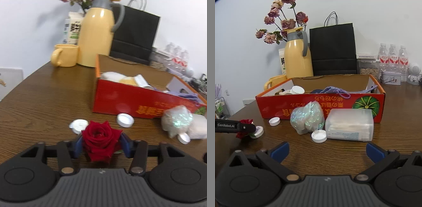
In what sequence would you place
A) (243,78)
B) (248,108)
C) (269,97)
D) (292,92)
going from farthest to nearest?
(243,78), (248,108), (292,92), (269,97)

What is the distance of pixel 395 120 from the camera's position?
0.24m

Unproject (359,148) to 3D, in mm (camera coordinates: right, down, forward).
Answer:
(69, 75, 182)

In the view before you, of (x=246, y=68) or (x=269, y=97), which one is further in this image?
(x=246, y=68)

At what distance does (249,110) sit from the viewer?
42.6 centimetres

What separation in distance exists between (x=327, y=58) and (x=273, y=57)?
0.49 metres

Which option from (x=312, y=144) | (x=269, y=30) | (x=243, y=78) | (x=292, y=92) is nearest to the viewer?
(x=312, y=144)

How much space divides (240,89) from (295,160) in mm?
1332

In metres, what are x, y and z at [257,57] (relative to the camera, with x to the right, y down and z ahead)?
(-0.547, -0.418, 0.910)

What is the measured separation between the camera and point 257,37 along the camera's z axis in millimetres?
632

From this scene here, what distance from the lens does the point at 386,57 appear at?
0.56 m

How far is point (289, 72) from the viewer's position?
1.856 ft

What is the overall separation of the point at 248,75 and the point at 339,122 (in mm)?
1163

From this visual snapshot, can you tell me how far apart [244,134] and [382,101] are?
0.31 meters

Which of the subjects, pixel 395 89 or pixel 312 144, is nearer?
pixel 312 144

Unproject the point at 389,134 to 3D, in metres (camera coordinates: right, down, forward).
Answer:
(0.143, 0.059, 0.200)

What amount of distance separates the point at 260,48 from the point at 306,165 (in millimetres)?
1034

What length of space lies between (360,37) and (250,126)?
0.71m

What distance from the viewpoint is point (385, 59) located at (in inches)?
22.07

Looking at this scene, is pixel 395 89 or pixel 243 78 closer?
pixel 395 89

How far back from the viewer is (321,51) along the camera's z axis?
623 millimetres

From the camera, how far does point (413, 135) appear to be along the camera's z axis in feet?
0.59

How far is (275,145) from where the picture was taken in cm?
21.6
